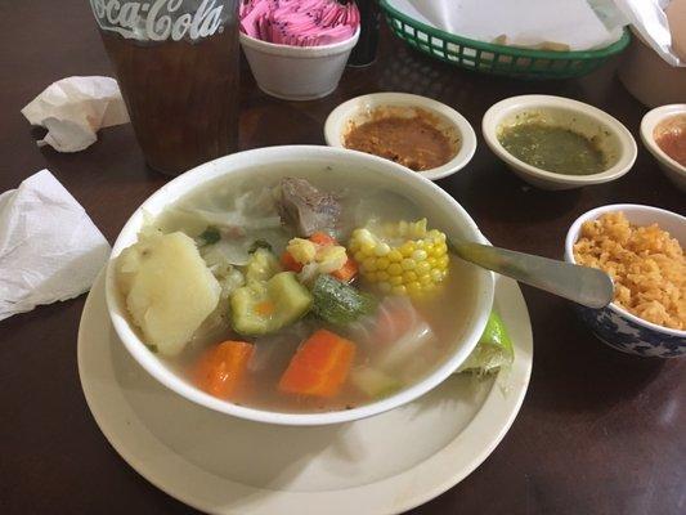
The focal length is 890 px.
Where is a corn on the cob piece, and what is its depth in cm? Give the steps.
Pixel: (402, 256)
Edge pixels: (349, 249), (448, 263)
Span in pixels = sqrt((448 - 349)**2 + (263 - 249)**2) = 100 px
True span ~ 4.7 cm
Distance from the camera = focal length * true span / span in pixels = 890 * 4.7 / 100 = 41.8 cm
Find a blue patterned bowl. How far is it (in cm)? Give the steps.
Pixel: (613, 313)
Edge pixels: (624, 204), (637, 354)
Span in pixels = sqrt((637 - 624)**2 + (354 - 204)**2) = 151 px
True span ~ 7.3 cm
Distance from the camera = focal length * true span / span in pixels = 890 * 7.3 / 151 = 43.0 cm
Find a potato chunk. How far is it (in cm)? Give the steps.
Pixel: (166, 289)
Edge pixels: (155, 234), (180, 350)
Span in pixels = sqrt((180 - 155)**2 + (350 - 234)**2) = 119 px
True span ~ 5.1 cm
Distance from the camera = focal length * true span / span in pixels = 890 * 5.1 / 119 = 38.1 cm
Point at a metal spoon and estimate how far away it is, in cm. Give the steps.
Pixel: (542, 273)
Edge pixels: (452, 245), (613, 294)
Span in pixels = sqrt((613 - 452)**2 + (294 - 245)**2) = 168 px
True span ~ 7.7 cm
Distance from the camera = focal length * true span / span in pixels = 890 * 7.7 / 168 = 40.8 cm
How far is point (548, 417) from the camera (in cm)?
42.2
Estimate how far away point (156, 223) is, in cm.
42.2
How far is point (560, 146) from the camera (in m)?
0.577
